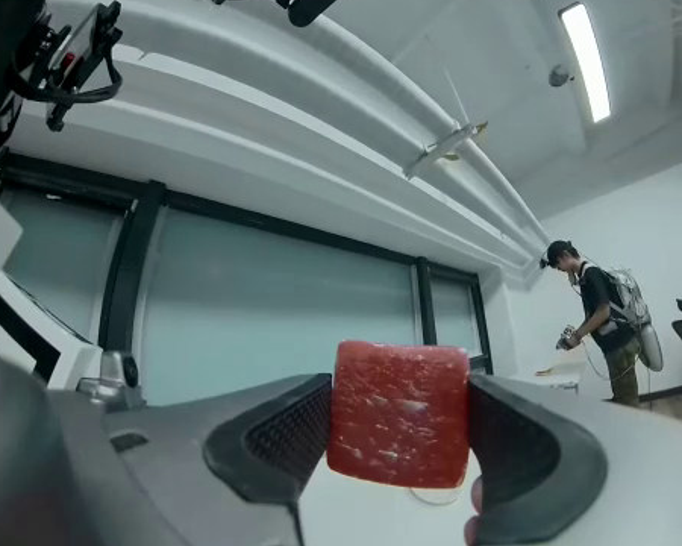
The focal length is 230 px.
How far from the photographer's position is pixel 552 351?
76.46 inches

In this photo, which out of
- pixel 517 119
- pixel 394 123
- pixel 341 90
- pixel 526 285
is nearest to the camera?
pixel 341 90

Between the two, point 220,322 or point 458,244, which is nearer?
point 220,322

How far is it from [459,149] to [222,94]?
1.033 metres

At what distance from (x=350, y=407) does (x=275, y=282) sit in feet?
3.617

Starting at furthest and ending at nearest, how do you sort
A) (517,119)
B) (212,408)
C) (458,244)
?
1. (517,119)
2. (458,244)
3. (212,408)

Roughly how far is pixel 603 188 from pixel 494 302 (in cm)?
213.9

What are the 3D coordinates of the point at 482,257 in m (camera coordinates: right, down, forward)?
(1.215, -0.139, 1.739)

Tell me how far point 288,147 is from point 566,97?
2.791 metres

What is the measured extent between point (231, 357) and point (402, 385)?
1046 mm

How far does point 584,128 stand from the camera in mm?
1488

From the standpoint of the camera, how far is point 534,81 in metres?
1.282

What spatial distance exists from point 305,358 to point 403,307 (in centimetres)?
78.2

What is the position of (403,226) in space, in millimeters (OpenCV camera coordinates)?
(347, -262, 1243)

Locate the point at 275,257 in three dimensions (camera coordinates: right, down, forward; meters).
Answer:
(-0.334, -0.079, 1.179)

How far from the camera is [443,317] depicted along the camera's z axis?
1.757 meters

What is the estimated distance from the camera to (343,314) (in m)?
1.301

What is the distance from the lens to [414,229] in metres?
1.290

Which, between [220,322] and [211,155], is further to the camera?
[220,322]

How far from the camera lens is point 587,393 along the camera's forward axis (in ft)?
4.867

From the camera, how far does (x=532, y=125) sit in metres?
1.723

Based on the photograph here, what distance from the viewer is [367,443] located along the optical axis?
85 millimetres

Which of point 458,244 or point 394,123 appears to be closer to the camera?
point 394,123
